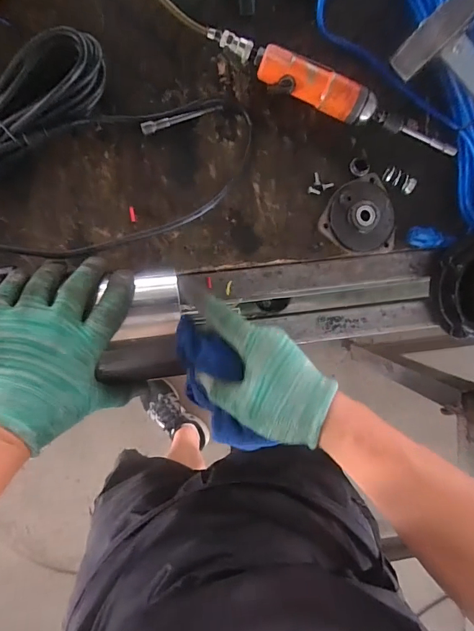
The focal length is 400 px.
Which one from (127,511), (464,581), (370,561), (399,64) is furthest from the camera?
(127,511)

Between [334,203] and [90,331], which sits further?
[334,203]

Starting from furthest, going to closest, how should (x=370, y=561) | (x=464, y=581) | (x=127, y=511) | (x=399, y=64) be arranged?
(x=127, y=511) → (x=399, y=64) → (x=370, y=561) → (x=464, y=581)

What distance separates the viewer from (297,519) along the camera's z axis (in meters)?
0.432

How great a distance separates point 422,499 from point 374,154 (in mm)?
394

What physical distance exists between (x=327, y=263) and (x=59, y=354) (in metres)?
0.320

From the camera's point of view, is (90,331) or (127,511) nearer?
(90,331)

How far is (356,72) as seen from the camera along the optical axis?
0.496 meters

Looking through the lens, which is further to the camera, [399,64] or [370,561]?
[399,64]

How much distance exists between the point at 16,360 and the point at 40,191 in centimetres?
23.0

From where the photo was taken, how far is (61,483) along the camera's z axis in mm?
1311

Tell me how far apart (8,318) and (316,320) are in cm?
33.8

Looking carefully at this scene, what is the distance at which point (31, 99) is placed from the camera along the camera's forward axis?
1.379 feet

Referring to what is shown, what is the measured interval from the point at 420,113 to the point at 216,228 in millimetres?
298

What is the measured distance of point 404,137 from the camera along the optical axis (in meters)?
0.489

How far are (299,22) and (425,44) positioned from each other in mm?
151

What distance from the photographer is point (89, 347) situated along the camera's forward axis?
0.340m

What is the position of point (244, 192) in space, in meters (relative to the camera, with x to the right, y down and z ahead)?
(0.009, -0.149, 0.486)

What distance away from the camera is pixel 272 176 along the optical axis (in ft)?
1.614

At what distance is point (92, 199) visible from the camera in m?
0.474

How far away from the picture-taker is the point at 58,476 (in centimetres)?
131.2

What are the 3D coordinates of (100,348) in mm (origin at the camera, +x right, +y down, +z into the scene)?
(-118, 28, 348)

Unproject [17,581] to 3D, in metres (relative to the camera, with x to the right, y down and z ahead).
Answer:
(-0.725, 0.881, 1.331)
